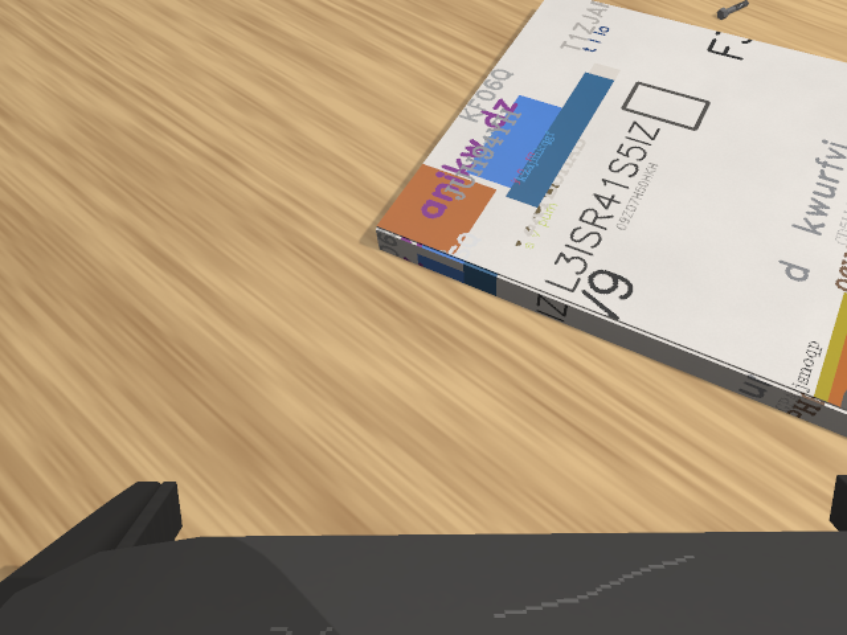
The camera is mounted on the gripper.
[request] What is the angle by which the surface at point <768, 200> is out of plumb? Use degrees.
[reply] approx. 90°
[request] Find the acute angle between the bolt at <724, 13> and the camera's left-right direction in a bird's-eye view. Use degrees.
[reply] approx. 29°
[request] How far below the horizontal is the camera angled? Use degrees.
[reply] approx. 57°
